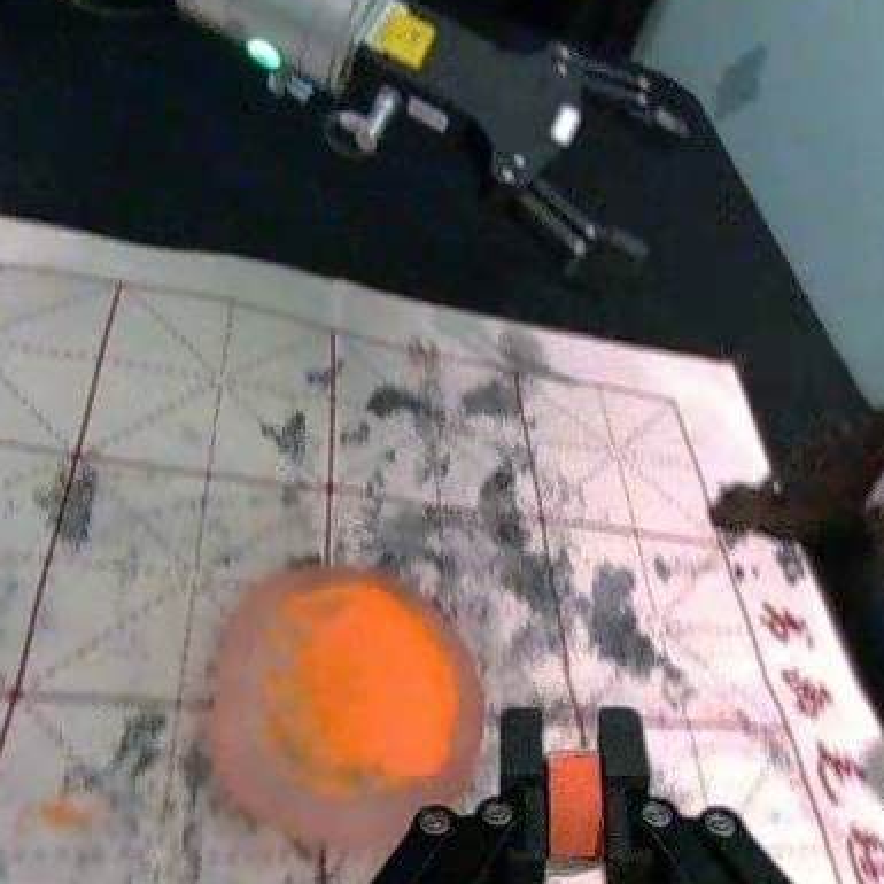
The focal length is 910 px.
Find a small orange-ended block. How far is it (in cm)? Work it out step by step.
Pixel: (575, 800)
Opposite edges: (576, 751), (576, 857)
Size in pixels = 857 - 751 = 106 px
Physical size ≈ 1.7 cm
Distance = focal length * physical size / size in pixels = 910 * 1.7 / 106 = 14.6 cm
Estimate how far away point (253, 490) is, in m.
0.369
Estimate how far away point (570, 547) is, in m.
0.414
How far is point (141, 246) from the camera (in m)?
0.437
